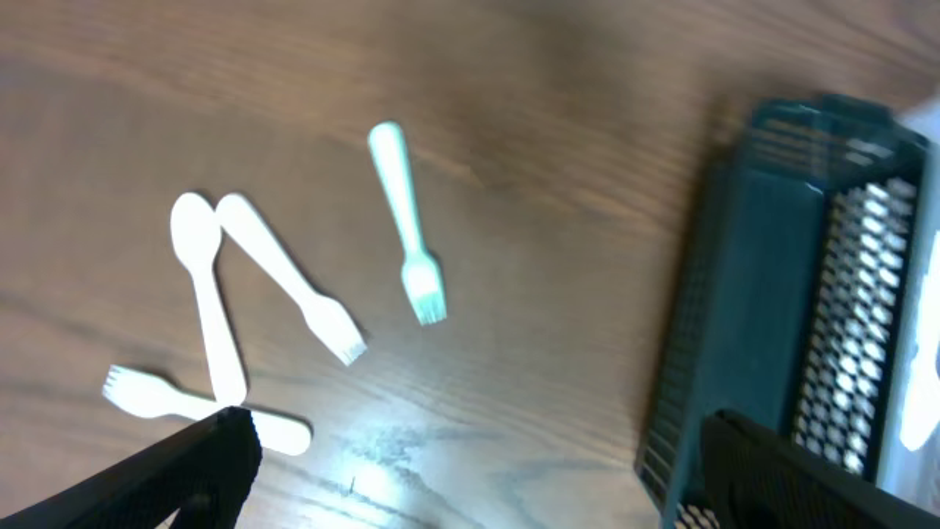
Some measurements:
Q1. If a sideways scanning beam hits the white spoon at (194, 222) after the white fork at (422, 281), is it travelling toward the left or right?
A1. Left.

Q2. If the white spoon at (194, 222) and the white fork at (422, 281) exchange spots in this image, where does the white spoon at (194, 222) sit relative to the white fork at (422, 281), right or left?
A2. Right.

